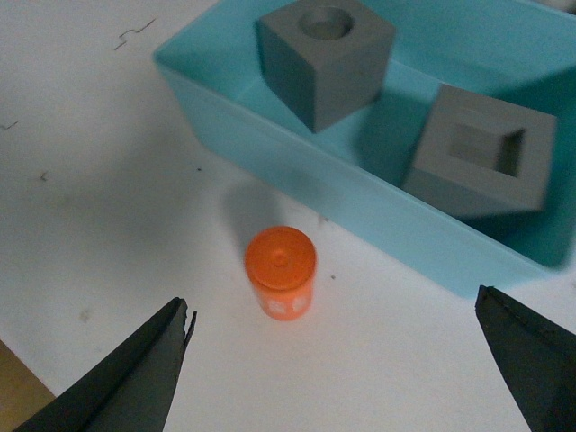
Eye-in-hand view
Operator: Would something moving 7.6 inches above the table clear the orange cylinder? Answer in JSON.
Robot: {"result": true}
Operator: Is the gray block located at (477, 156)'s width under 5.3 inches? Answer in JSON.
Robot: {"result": true}
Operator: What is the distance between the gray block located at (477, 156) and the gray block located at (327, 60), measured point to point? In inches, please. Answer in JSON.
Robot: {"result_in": 5.6}
